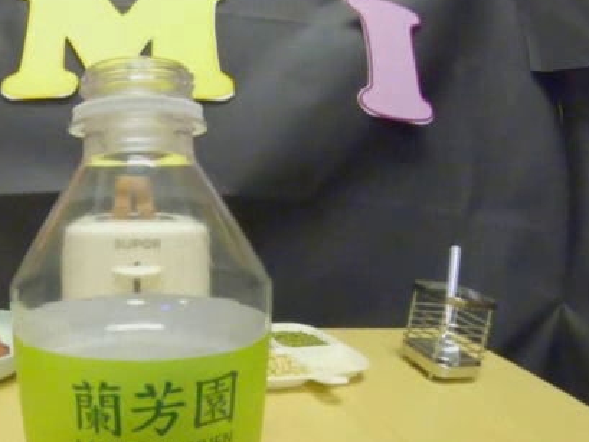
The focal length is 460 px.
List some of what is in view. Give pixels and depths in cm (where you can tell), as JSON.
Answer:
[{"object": "tray", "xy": [320, 357]}, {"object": "open bottle", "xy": [141, 392], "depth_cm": 7.9}, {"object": "wire holder", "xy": [448, 327]}]

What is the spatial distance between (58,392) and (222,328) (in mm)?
37

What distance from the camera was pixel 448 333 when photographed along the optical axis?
484 mm

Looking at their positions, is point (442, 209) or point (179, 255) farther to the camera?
point (442, 209)

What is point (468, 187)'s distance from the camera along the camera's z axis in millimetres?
818

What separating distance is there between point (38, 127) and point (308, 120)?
1.262 feet

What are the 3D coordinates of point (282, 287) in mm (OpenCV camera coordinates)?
(-17, 112, 688)

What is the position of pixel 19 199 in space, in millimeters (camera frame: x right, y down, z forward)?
(-348, -50, 533)

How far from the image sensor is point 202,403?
0.085 m

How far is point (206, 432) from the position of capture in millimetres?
85

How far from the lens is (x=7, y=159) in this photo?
528 millimetres

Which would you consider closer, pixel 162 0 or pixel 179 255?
pixel 179 255

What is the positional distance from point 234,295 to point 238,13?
0.698 m

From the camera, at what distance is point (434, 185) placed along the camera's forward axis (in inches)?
31.12

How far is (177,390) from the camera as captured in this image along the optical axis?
82mm

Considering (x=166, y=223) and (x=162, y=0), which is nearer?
(x=166, y=223)

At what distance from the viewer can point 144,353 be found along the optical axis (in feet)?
0.265

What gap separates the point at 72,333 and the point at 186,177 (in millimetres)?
48
